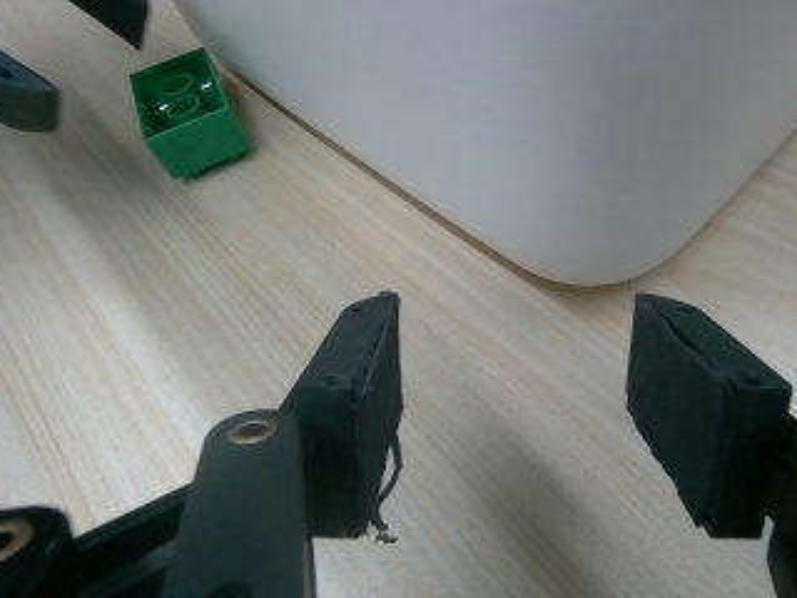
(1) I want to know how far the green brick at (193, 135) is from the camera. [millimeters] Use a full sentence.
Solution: The estimated depth of the green brick at (193, 135) from the camera is 195 mm.
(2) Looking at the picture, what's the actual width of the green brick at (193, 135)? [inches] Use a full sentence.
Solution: The real width of the green brick at (193, 135) is roughly 1.3 in.
